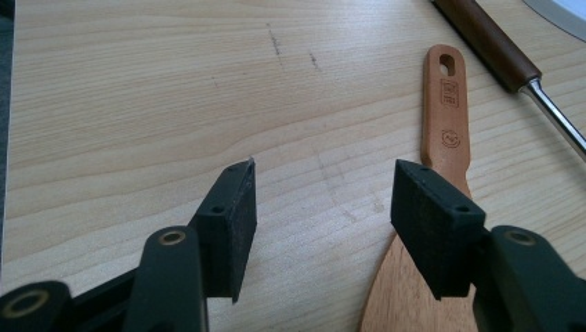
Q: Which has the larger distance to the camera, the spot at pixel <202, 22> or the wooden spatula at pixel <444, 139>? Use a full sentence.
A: Between the wooden spatula at pixel <444, 139> and the spot at pixel <202, 22>, the one that lies farther from the camera is the spot at pixel <202, 22>.
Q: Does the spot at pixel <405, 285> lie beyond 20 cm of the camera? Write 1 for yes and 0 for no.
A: 0
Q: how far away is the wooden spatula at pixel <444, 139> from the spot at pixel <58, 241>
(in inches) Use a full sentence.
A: The estimated distance from the wooden spatula at pixel <444, 139> to the spot at pixel <58, 241> is 7.7 in.
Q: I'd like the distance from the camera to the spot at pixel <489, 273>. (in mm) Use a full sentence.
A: The camera sees the spot at pixel <489, 273> at a depth of 66 mm.
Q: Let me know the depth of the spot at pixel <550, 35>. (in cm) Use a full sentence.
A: Relative to the camera, the spot at pixel <550, 35> sits at a depth of 22.8 cm.
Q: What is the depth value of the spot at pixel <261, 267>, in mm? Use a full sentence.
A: The spot at pixel <261, 267> has a depth from the camera of 134 mm.
